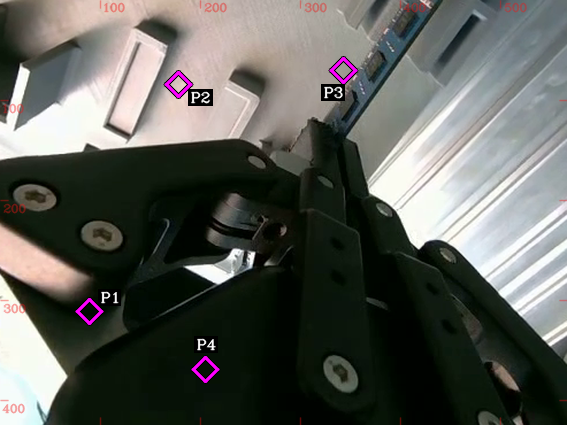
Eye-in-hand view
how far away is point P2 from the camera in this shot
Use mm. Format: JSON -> {"value_mm": 221}
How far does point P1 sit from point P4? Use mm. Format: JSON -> {"value_mm": 23}
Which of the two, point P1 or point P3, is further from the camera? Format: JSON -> {"value": "point P3"}
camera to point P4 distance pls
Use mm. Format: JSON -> {"value_mm": 67}
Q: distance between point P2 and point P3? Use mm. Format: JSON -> {"value_mm": 80}
